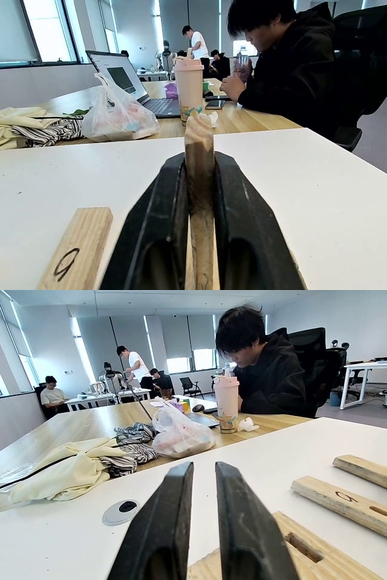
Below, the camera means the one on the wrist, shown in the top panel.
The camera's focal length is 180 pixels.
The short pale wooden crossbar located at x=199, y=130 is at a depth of 3 in.
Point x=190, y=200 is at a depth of 3 in.
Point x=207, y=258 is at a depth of 4 in.
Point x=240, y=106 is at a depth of 26 in.
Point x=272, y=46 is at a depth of 29 in.
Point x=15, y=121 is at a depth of 16 in.
